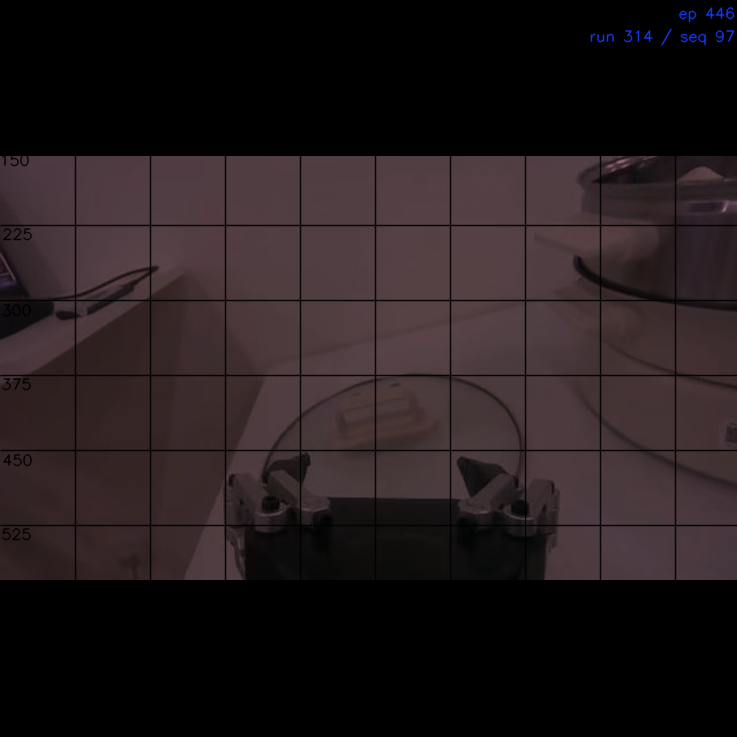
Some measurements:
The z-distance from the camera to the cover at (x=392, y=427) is 38 centimetres.
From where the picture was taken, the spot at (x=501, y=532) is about 14 centimetres away.
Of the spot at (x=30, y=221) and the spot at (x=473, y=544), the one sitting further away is the spot at (x=30, y=221).
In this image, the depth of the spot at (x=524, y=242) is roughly 59 centimetres.
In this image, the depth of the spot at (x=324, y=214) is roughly 56 centimetres.
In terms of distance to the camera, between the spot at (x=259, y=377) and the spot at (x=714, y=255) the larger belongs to the spot at (x=259, y=377).
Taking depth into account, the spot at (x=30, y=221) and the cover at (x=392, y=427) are 60 centimetres apart.
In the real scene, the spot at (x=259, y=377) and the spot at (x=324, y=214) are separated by 30 centimetres, point to point.
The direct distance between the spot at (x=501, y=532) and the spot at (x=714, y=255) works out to 21 centimetres.
